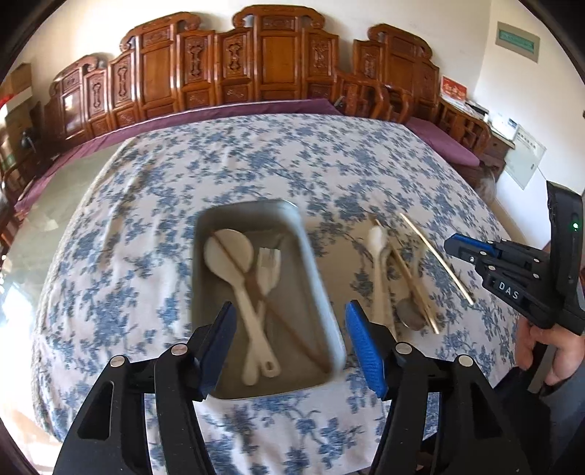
Locate a cream fork with one point. If something is missing from the image, reply "N/A".
(269, 267)
The grey metal tray is how far from the camera (cm)? Leave out the unit. If something is missing from the image, reply "N/A".
22.8
Where in the image do you see a cream spoon, and how far from the camera (in cm)? If something is missing from the image, reply "N/A".
(234, 263), 25.3 centimeters
Where in the image do you see a white spoon, and how far from the camera (in cm)? If something is missing from the image, reply "N/A".
(378, 256), 27.3 centimeters
